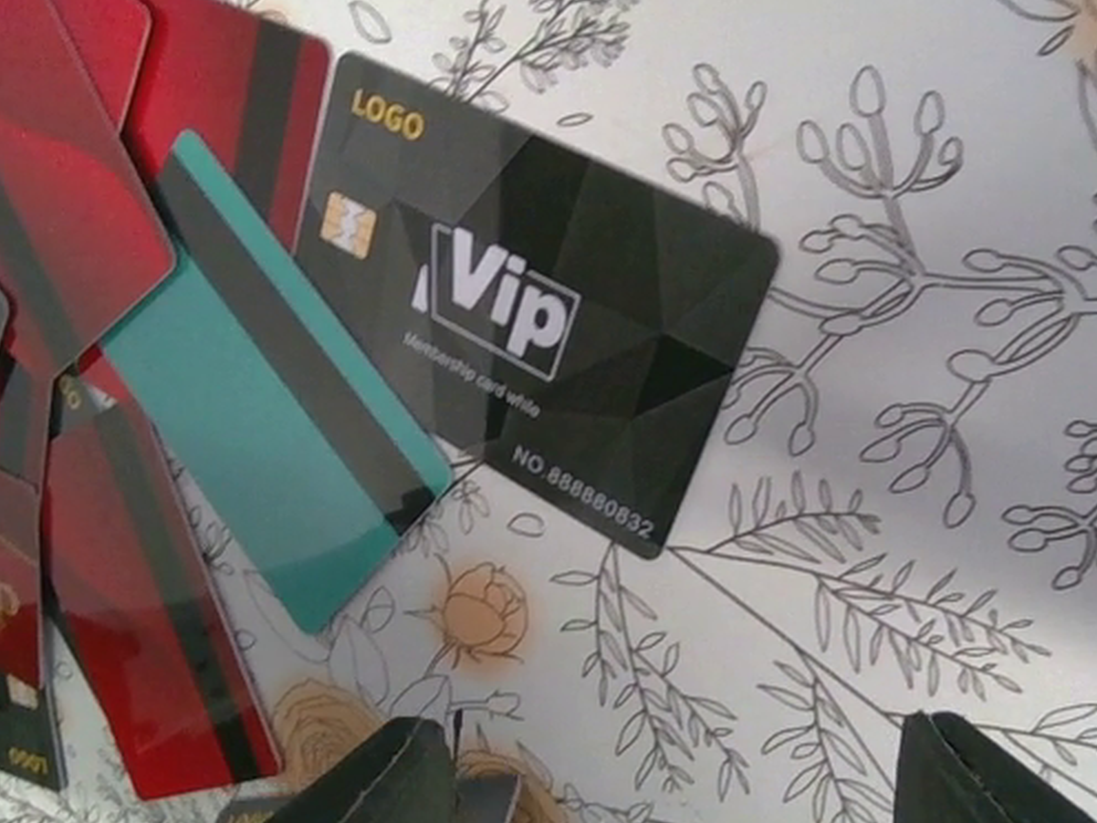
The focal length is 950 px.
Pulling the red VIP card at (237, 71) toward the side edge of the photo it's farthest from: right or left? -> right
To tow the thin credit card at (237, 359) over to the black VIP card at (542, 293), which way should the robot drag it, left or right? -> right
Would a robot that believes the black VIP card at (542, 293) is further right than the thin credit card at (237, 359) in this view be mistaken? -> no
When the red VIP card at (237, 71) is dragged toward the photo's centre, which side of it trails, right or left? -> left
